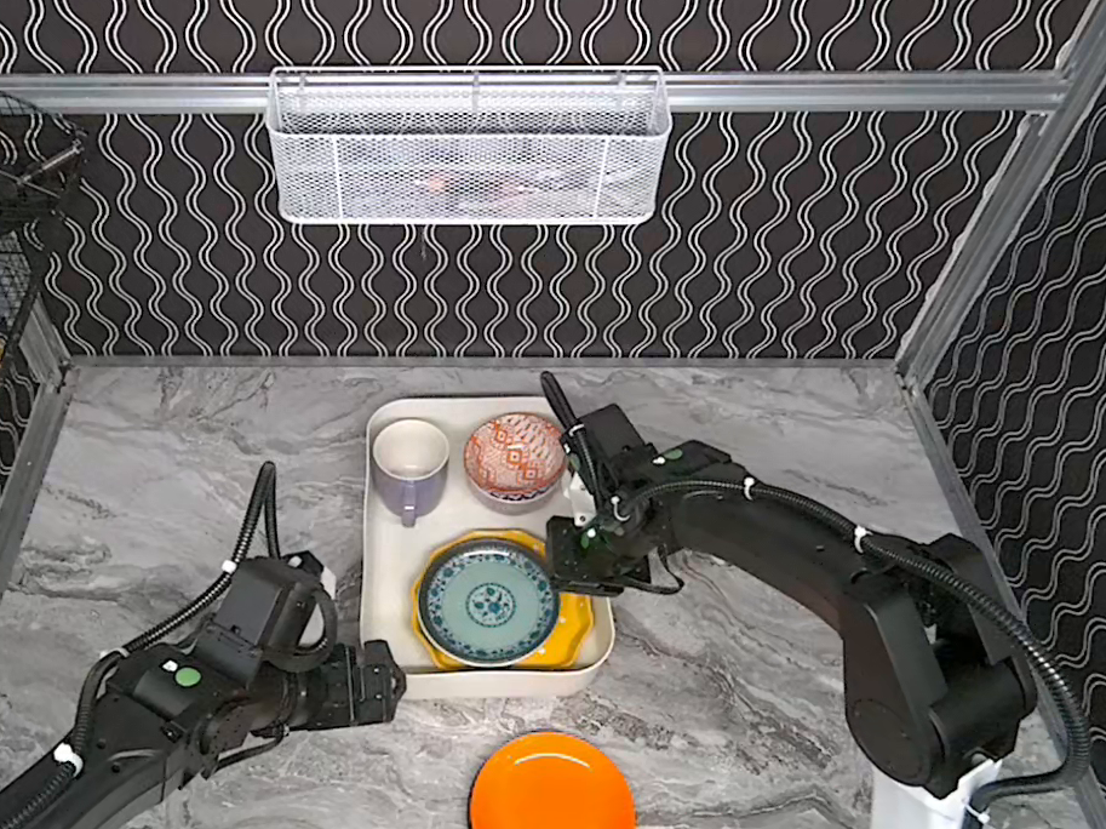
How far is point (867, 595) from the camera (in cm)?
52.4
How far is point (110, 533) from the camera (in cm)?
105.7
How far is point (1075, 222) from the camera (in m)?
0.955
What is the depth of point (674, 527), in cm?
69.6
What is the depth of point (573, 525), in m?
0.875
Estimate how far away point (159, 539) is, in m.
1.042
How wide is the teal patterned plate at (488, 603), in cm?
14.7
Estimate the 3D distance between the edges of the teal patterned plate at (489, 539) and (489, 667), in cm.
14.4
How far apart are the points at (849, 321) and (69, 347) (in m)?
1.064
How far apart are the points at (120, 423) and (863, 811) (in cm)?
94.5
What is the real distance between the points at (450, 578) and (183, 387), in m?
0.467
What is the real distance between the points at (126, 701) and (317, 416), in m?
0.639
